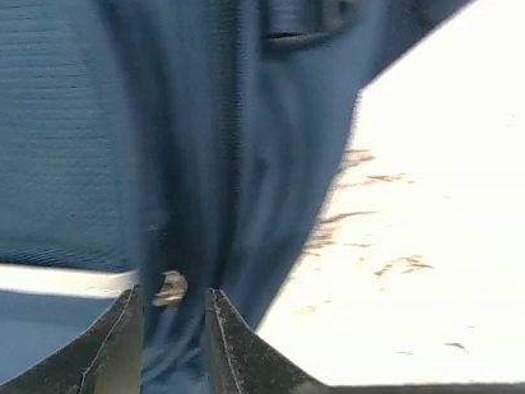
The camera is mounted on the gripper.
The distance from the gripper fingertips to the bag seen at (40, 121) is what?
64 mm
